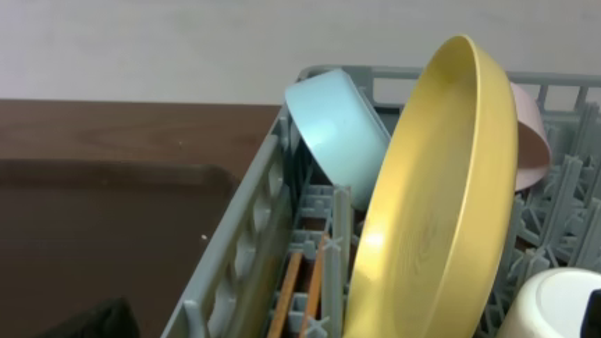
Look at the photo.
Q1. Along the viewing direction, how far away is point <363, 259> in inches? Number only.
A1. 11.6

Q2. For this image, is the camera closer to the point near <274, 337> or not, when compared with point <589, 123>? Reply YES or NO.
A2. YES

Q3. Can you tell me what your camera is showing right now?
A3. A grey dish rack holds a yellow plate along with light blue, pink and white dishes, next to a dark brown surface with a pale wall behind.

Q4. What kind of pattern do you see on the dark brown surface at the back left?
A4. Wood grain

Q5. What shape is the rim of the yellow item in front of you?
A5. Round

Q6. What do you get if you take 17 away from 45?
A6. 28

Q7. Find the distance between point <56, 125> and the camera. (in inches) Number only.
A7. 23.4

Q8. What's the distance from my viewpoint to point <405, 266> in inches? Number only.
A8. 10.3

